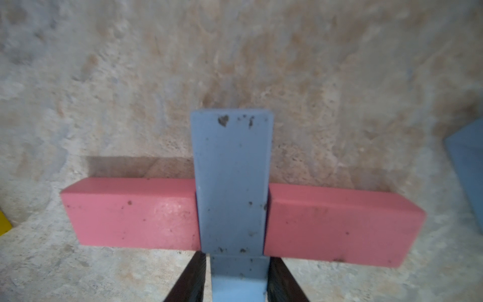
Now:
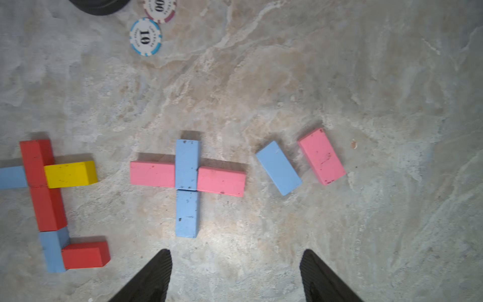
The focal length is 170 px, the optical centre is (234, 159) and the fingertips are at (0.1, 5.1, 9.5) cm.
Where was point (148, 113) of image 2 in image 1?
[79, 23]
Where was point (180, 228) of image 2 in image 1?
out of view
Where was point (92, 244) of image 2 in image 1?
out of view
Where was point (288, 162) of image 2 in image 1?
out of view
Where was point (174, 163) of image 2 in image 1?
[192, 183]
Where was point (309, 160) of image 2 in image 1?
out of view
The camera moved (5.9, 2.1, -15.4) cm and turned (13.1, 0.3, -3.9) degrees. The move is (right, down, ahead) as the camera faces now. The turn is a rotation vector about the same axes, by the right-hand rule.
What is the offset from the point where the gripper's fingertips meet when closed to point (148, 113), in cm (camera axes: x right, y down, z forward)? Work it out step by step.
Same point in image 1: (79, 23)
Lens distortion: small
With the camera's turn undone = (79, 23) rotated by (-13.1, -0.3, 3.9) degrees = (106, 69)
Disparity in y = 69 − 113 = -44 px
Pixels from centre = 69 − 159 = -90 px
Depth = (focal length × move down − pixels from centre × move ahead) / disparity = (170 × 2.1 − (-90) × (-15.4)) / (-44) = (357 − 1386) / (-44) = -1029 / (-44) = 23.4 cm
Right of the camera ≈ -11.9 cm
Down from the camera ≈ -5.9 cm
From the fingertips = (right, down, depth) − fingertips = (-11.9, -5.9, 23.4) − (0.1, 5.1, 9.5) = (-12.0, -11.0, 13.9) cm
Between the fingers? no
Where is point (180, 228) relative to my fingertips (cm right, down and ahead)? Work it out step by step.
Same point in image 1: out of view, so can't triangulate
Depth by eye ≈ 22.8 cm
Right of the camera ≈ -7.2 cm
Down from the camera ≈ 8.7 cm
From the fingertips = (right, down, depth) − fingertips = (-7.2, 8.7, 22.8) − (0.1, 5.1, 9.5) = (-7.3, 3.6, 13.3) cm
Between the fingers? no
